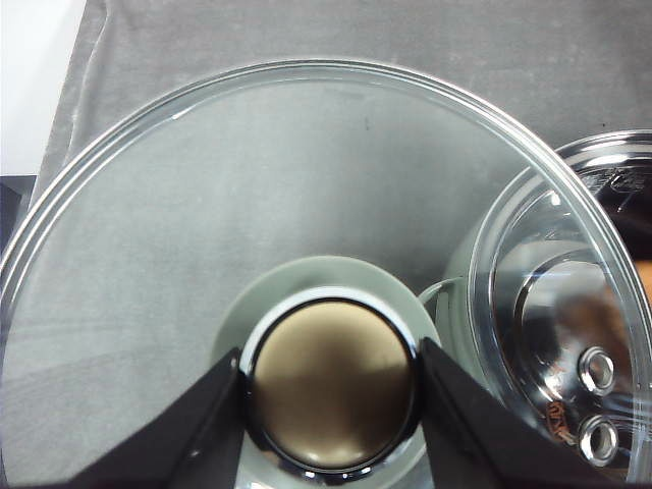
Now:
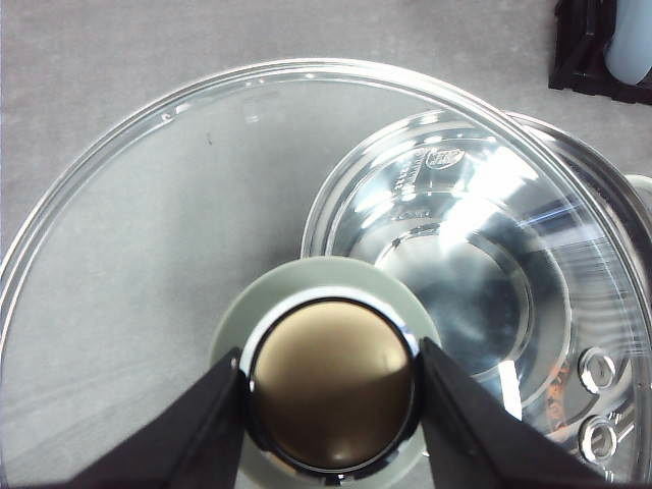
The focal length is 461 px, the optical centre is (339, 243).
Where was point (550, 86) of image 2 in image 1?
out of view
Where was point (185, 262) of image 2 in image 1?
[327, 240]
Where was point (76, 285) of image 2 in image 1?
[227, 242]
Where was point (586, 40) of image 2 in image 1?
out of view
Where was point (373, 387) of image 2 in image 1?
moved
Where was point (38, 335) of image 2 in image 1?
[187, 280]
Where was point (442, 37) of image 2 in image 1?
[630, 52]
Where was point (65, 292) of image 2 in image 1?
[217, 246]
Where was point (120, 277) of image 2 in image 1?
[266, 242]
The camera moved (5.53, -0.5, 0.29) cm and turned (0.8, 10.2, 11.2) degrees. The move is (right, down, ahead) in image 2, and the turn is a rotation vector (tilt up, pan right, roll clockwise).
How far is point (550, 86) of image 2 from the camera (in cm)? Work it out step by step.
In image 1: out of view, so can't triangulate
Depth ≈ 51.6 cm
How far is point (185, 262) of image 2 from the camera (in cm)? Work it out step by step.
In image 1: (327, 240)
Lens distortion: small
Corrected for the turn = (327, 240) rotated by (-0.8, -10.2, -11.2) degrees = (244, 257)
Shift in x = 244 − 185 = 59 px
Pixels from centre = 244 − 339 = -95 px
Depth = (focal length × move right − pixels from centre × move ahead) ÷ shift = (461 × 5.53 − (-95) × 0.29) ÷ 59 = (2549.33 − (-27.55)) ÷ 59 = 2576.88 ÷ 59 = 43.7 cm
